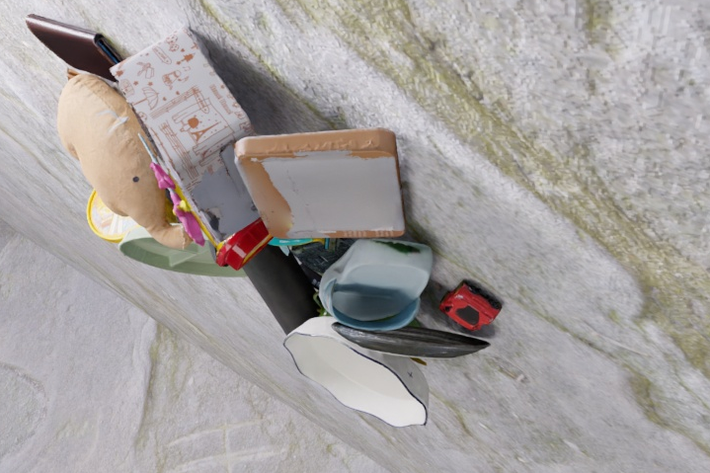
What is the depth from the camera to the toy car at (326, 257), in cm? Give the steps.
Edges: (292, 254), (354, 238)
Physical size parallel to the image plane: about 7.4 cm
Size in the image = sqrt((354 - 292)^2 + (254 - 238)^2) = 64 px
Focal length: about 910 px
Distance from the camera = focal length * physical size / size in the image = 910 * 7.4 / 64 = 105.2 cm
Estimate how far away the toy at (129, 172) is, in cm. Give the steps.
Edges: (69, 71), (181, 249)
Physical size parallel to the image plane: about 22.5 cm
Size in the image = sqrt((181 - 69)^2 + (249 - 71)^2) = 210 px
Distance from the camera = focal length * physical size / size in the image = 910 * 22.5 / 210 = 97.5 cm
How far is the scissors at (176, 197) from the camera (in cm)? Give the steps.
Edges: (139, 135), (203, 244)
Physical size parallel to the image plane: about 12.1 cm
Size in the image = sqrt((203 - 139)^2 + (244 - 135)^2) = 126 px
Distance from the camera = focal length * physical size / size in the image = 910 * 12.1 / 126 = 87.4 cm
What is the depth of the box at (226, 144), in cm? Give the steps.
Edges: (112, 73), (405, 222)
Physical size parallel to the image plane: about 29.4 cm
Size in the image = sqrt((405 - 112)^2 + (222 - 73)^2) = 329 px
Distance from the camera = focal length * physical size / size in the image = 910 * 29.4 / 329 = 81.3 cm
